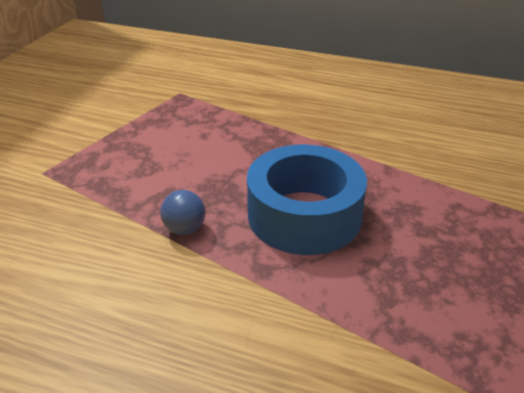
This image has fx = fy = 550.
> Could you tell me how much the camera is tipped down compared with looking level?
about 38°
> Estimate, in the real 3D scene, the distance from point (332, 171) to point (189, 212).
about 14.9 centimetres
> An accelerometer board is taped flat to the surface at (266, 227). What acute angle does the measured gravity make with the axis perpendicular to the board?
about 90°
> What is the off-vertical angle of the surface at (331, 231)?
about 0°
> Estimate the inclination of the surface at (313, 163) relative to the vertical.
about 0°
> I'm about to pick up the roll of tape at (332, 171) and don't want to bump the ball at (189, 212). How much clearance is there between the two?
about 4.1 centimetres
